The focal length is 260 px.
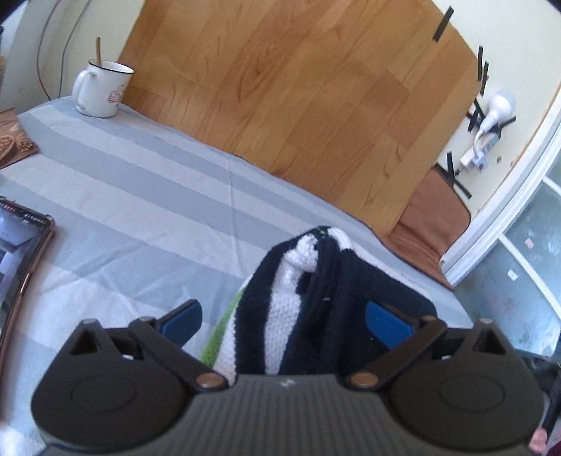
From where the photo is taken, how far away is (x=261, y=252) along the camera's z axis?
11.25 inches

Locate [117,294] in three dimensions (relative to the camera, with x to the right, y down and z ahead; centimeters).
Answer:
(-11.7, 3.7, 14.9)

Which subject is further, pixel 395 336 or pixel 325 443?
pixel 395 336

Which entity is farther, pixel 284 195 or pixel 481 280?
pixel 481 280

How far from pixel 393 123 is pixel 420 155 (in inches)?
4.54

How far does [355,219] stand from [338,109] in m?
0.269

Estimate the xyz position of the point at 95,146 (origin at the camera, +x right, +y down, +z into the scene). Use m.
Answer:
(-0.238, -0.117, 0.243)

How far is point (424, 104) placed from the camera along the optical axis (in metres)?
0.492

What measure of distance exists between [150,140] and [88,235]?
0.235 meters

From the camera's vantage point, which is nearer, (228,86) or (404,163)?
(228,86)

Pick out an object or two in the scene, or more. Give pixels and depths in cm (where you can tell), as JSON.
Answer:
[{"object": "white mug", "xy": [102, 89], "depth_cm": 27.6}, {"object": "wooden floor", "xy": [298, 88], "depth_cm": 45.2}, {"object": "small knit garment", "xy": [309, 298]}, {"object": "phone", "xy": [21, 246]}, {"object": "booklet", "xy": [14, 140]}, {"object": "striped grey cloth", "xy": [140, 196], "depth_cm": 23.3}]

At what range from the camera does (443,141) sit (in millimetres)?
549

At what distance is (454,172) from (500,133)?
0.202 m

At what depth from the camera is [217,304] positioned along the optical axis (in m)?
0.197

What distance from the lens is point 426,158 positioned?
1.882 feet

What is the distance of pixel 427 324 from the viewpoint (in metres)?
0.084

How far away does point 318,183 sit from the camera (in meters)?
0.582

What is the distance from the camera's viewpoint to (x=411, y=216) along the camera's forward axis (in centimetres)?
66.6
